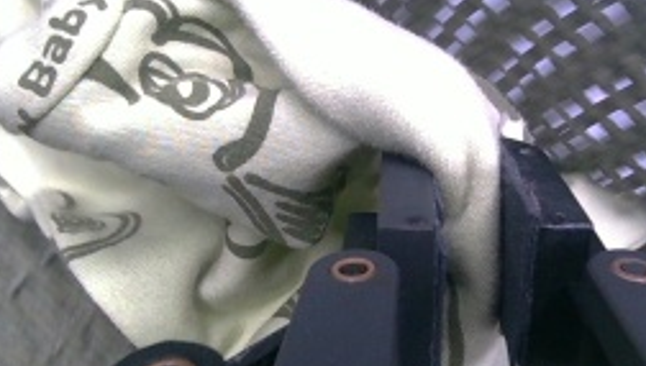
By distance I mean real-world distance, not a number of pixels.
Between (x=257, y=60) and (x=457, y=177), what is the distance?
0.045m

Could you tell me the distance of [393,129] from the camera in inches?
3.53

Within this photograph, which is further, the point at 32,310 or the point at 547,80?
the point at 32,310

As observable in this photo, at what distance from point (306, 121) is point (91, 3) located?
4.3 centimetres

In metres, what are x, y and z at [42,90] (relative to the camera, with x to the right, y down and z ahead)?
(-0.046, -0.015, 0.100)

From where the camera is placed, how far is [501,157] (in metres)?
0.093

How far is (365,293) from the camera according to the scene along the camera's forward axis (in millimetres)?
67

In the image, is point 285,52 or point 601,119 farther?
point 601,119

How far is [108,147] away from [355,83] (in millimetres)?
45

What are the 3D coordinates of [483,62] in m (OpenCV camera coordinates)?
(0.058, -0.043, 0.193)

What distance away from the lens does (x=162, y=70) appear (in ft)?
0.345

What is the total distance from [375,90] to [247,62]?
0.030 metres

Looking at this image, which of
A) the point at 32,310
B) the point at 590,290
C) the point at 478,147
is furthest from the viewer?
the point at 32,310

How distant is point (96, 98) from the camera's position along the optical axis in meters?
0.102

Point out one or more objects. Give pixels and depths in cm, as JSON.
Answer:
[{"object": "pale printed cloth", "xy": [244, 111], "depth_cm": 10.0}]

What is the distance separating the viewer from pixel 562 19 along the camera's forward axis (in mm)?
155

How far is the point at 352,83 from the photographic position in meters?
0.091

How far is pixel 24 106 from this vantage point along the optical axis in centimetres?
10.0
